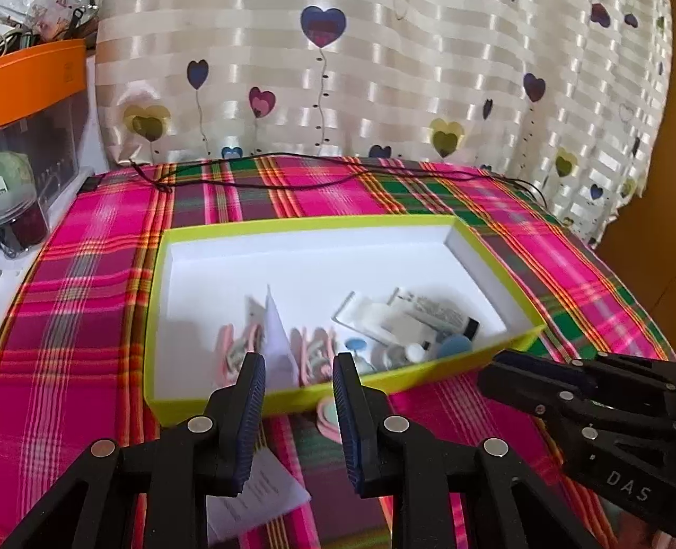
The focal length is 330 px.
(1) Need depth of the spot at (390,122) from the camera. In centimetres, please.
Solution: 50.3
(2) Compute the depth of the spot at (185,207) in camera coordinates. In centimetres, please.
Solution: 33.1
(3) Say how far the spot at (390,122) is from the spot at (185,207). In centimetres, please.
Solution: 35.9
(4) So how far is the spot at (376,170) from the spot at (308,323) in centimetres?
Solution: 32.1
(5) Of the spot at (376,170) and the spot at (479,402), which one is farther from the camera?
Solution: spot at (376,170)
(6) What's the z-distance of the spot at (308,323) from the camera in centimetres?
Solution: 23.2
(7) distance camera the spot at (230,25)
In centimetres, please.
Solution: 34.0
